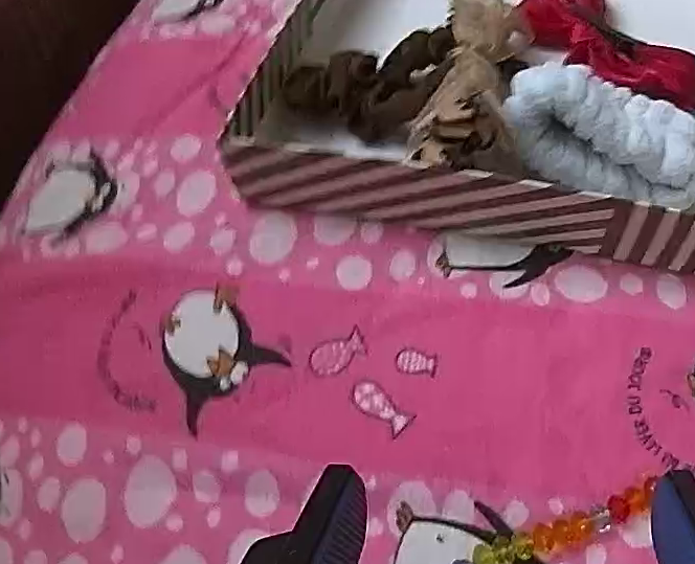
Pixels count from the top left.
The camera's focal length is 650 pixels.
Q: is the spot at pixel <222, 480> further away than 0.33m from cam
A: no
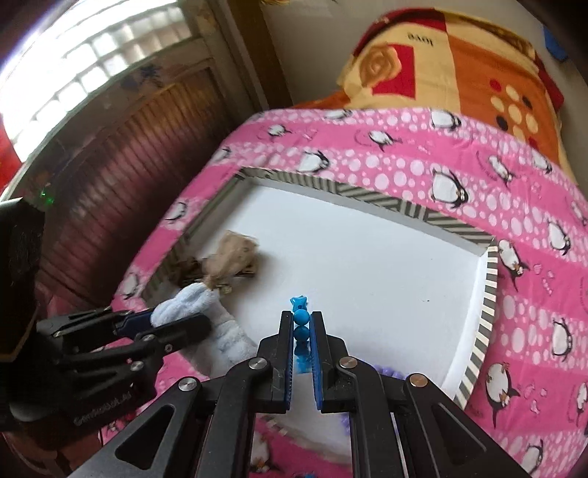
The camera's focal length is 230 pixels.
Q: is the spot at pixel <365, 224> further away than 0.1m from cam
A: yes
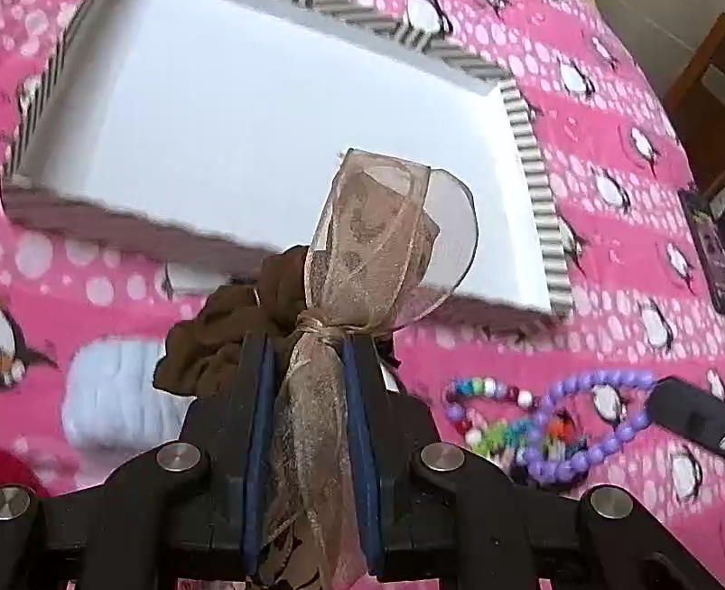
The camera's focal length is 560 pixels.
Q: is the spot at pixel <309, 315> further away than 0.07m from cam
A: yes
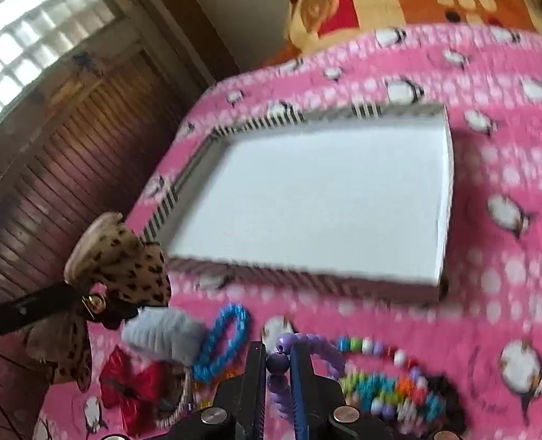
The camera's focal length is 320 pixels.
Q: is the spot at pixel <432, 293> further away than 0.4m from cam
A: no
